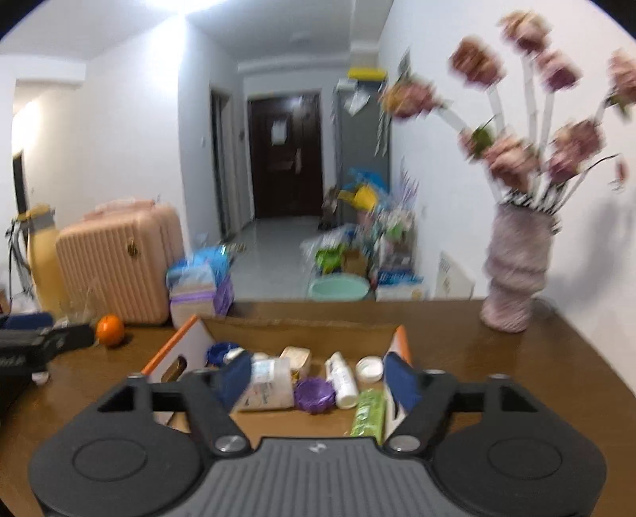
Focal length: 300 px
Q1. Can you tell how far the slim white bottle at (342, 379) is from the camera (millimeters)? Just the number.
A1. 376

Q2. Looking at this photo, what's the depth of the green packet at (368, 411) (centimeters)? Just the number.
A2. 31.8

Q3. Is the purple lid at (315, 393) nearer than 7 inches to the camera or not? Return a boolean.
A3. False

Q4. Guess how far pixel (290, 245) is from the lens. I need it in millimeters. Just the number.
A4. 3565

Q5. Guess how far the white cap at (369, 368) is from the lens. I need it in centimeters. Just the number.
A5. 40.9

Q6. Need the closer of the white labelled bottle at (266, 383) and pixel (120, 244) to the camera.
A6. white labelled bottle at (266, 383)

